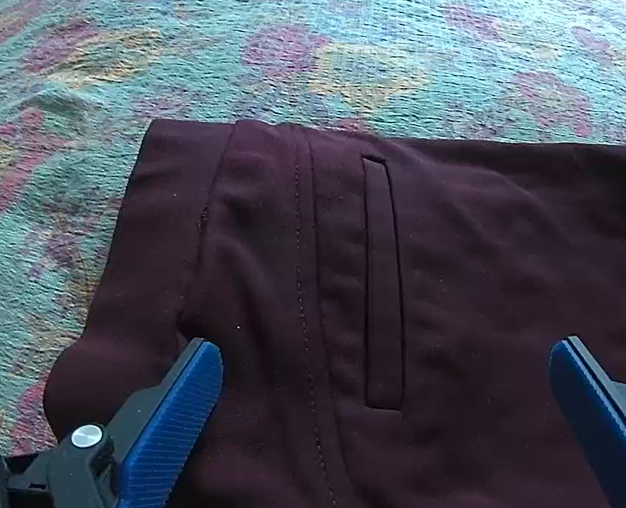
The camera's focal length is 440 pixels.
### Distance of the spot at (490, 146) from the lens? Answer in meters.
0.199 m

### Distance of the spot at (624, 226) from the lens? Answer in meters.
0.180 m

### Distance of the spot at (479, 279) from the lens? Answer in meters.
0.152 m

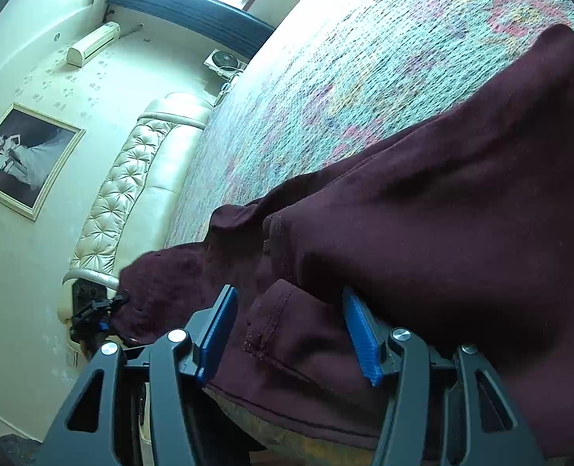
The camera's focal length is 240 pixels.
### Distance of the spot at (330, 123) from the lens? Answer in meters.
0.196 m

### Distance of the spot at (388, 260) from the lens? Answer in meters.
0.089 m

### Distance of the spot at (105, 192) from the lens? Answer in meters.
1.163 m

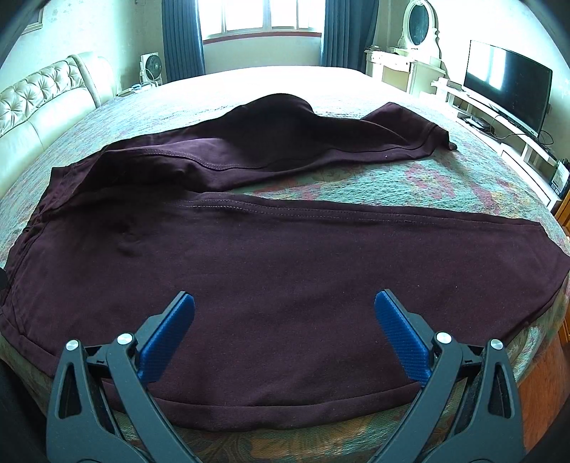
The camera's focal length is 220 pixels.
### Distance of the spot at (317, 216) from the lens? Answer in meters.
0.196 m

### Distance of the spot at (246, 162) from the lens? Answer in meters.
0.264 m

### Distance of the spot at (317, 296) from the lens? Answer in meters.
0.140 m

